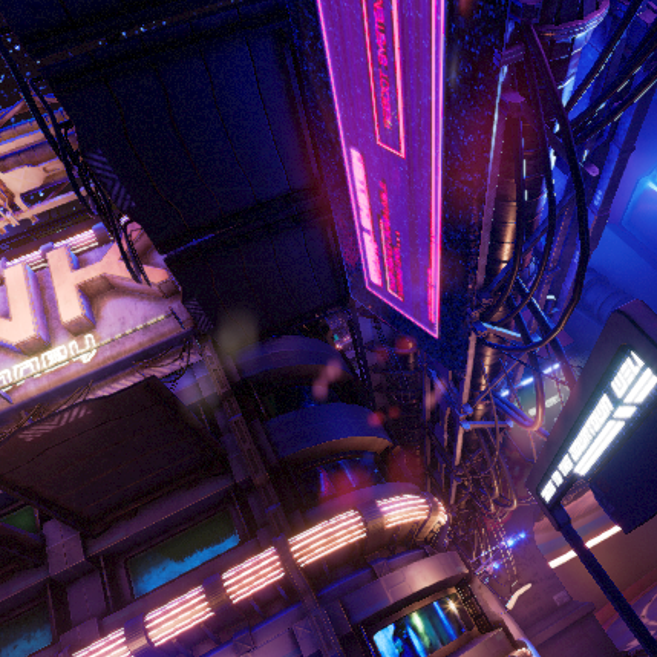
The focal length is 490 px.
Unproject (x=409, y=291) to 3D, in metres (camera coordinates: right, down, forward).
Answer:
(2.00, -0.82, 11.77)

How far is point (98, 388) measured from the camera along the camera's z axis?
15.7m

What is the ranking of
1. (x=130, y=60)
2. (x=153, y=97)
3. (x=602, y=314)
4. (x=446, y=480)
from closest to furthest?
(x=130, y=60) < (x=153, y=97) < (x=446, y=480) < (x=602, y=314)

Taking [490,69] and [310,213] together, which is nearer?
[490,69]

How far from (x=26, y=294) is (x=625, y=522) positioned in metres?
17.2

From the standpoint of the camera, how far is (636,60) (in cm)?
592

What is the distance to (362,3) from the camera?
25.0 ft

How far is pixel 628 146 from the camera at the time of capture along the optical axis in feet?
26.9

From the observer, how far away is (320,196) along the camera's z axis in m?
12.3

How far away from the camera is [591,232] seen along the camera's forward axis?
958 cm

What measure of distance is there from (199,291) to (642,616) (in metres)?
49.2

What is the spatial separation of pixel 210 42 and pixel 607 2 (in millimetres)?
6311

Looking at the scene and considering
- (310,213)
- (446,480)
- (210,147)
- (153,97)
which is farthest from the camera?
(446,480)

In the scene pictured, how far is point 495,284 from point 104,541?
11709 mm

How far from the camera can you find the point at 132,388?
10.5 meters

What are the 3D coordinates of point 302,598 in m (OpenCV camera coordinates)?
(-0.60, 6.38, 11.02)

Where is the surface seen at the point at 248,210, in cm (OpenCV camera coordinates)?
(-179, -270, 1239)

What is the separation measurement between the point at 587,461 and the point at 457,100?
5.39 m

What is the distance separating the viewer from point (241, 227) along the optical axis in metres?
12.7

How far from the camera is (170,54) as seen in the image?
939 centimetres

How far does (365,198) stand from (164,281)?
25.6ft

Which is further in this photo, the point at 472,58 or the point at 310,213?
the point at 310,213

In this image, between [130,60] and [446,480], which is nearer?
[130,60]
